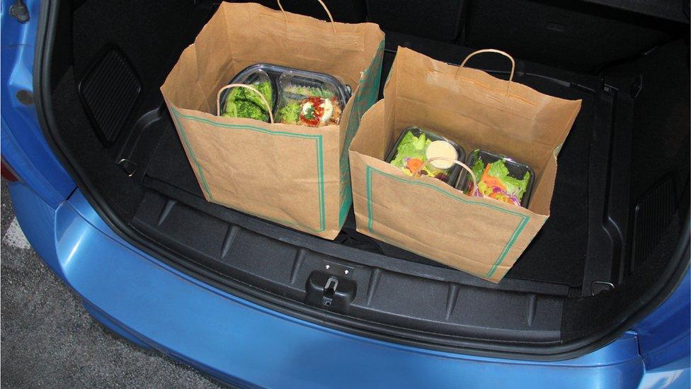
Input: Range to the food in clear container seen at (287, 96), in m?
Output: About 1.47 meters from the camera.
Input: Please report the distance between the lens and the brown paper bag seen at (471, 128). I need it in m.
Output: 1.37 meters, roughly.
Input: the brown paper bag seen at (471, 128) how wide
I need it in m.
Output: Around 0.33 meters across.
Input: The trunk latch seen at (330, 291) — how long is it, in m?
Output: Maybe 0.08 meters.
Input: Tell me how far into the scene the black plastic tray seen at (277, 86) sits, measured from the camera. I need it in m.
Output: Roughly 1.46 meters.
